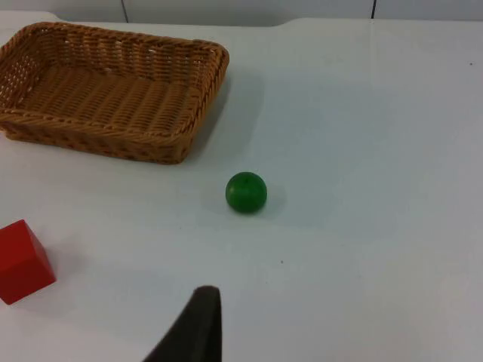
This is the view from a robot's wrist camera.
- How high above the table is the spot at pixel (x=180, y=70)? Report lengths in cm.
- about 2.9 centimetres
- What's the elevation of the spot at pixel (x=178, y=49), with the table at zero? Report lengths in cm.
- about 5.3 centimetres
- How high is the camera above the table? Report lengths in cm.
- about 37.8 centimetres
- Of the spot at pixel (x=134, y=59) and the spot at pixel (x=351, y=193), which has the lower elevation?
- the spot at pixel (x=351, y=193)
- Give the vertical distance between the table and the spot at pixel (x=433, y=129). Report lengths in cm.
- about 0.0 centimetres
